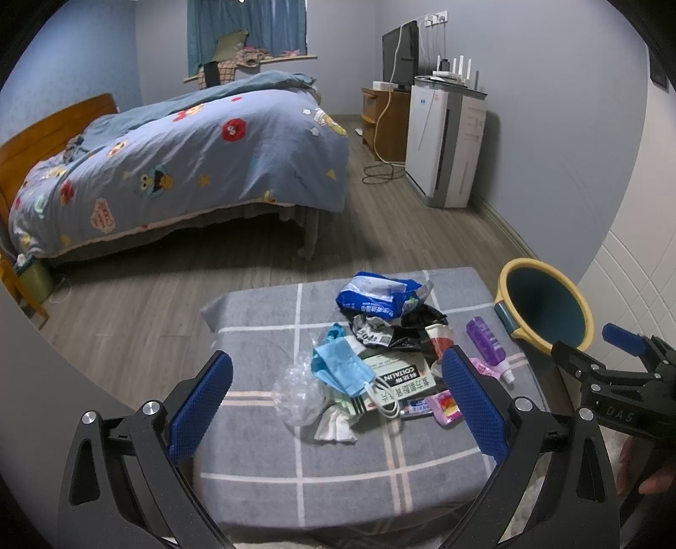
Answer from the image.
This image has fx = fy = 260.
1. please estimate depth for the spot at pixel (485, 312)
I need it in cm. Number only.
42.5
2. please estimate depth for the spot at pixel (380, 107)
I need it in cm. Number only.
135.6
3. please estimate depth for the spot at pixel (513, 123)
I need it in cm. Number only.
74.2
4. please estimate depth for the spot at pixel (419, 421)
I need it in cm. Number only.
30.4
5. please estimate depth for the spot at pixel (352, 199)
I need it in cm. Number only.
120.3
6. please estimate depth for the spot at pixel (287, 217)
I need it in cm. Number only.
82.7
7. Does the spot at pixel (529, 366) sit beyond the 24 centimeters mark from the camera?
yes
